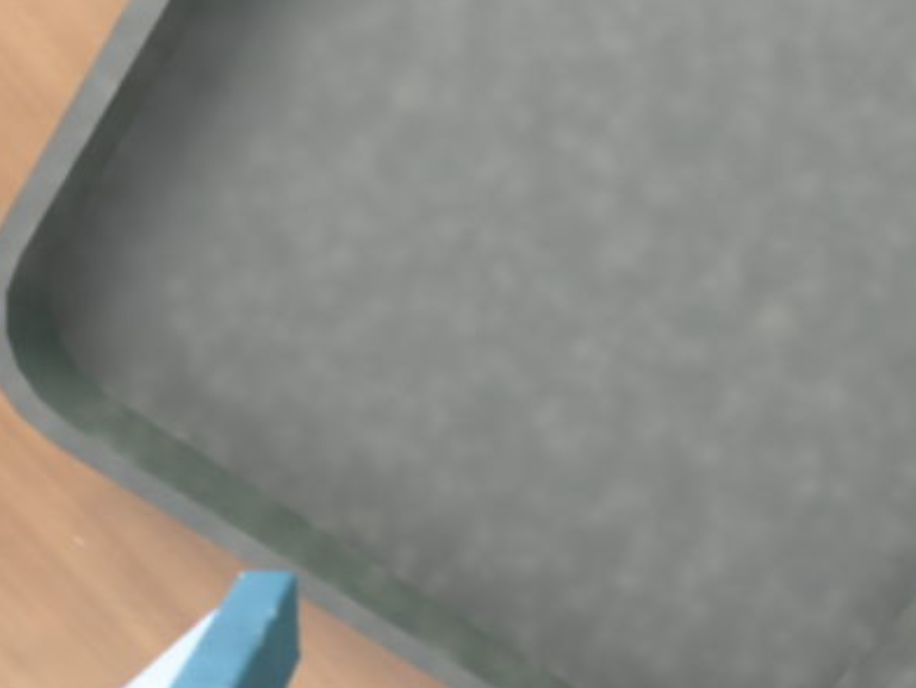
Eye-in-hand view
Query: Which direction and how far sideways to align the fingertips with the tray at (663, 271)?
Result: 0.009m to the right
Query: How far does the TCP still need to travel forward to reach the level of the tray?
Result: Approx. 0.127m
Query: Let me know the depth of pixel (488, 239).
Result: Approx. 0.229m
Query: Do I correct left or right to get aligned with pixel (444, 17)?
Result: Left
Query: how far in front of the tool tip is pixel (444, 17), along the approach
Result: Approx. 0.126m
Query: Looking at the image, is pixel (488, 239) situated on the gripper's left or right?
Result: Left
